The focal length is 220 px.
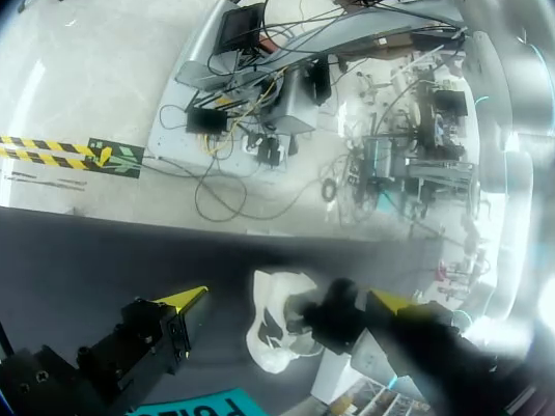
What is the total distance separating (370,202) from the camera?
2192mm

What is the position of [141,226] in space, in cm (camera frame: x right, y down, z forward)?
(-20.4, 2.6, 28.2)

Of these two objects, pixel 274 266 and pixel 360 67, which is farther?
pixel 360 67

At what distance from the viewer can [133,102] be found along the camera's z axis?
0.784 m

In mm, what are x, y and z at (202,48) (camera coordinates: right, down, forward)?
(-305, -630, 659)

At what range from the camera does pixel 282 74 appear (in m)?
0.998

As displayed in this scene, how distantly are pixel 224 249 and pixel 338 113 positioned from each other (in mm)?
1832

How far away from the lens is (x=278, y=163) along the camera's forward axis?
3.953ft

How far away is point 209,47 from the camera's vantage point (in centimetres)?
67.2

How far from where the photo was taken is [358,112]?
2031 mm

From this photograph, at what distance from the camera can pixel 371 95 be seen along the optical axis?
2217 millimetres

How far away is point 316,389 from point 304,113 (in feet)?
4.226

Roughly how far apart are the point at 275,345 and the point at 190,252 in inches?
10.20

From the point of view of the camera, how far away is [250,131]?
1101 millimetres

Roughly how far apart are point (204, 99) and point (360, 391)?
15.386ft

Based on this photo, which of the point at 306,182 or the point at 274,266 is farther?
the point at 306,182

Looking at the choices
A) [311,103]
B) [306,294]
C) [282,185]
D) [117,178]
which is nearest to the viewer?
[306,294]
